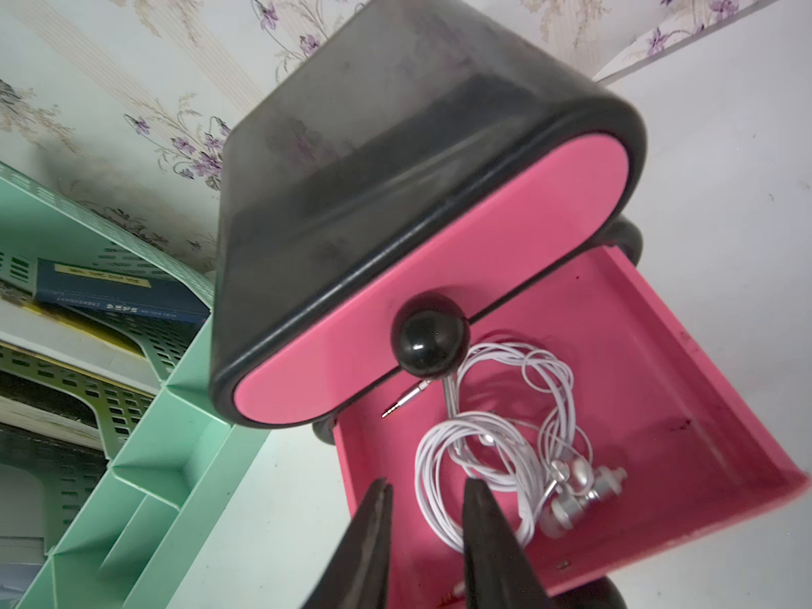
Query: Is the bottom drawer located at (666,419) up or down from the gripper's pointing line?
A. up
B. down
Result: B
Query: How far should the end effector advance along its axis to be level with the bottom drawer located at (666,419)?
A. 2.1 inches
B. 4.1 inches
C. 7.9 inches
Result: A
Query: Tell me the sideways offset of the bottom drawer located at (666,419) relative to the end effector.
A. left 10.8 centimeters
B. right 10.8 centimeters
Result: B
